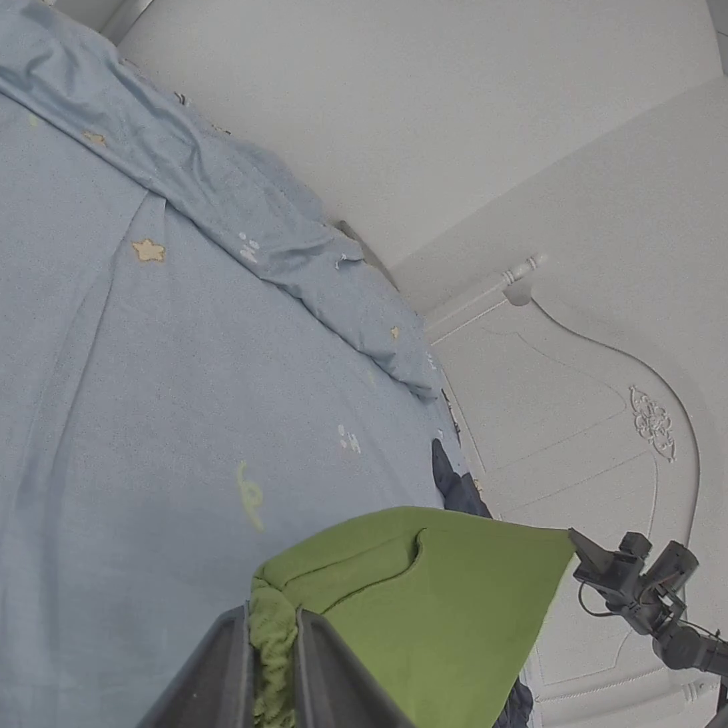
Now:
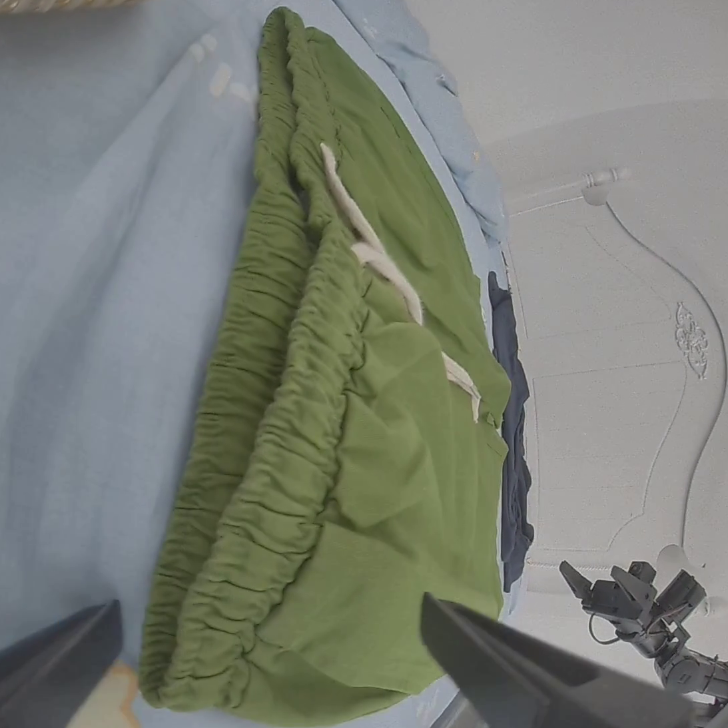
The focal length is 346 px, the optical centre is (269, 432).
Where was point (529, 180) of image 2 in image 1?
[450, 293]
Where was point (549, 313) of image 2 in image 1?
[502, 440]
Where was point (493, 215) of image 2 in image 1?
[425, 381]
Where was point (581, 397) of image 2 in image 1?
[555, 523]
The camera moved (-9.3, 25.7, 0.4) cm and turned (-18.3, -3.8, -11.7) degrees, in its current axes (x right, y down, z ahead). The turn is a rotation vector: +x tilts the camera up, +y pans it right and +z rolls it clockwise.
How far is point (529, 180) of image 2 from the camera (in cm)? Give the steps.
Same point in image 1: (450, 293)
Lens distortion: too large to triangulate
Estimated depth ≈ 100.5 cm
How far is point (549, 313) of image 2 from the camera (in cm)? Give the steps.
Same point in image 1: (502, 440)
Lens distortion: too large to triangulate
Estimated depth ≈ 86.6 cm
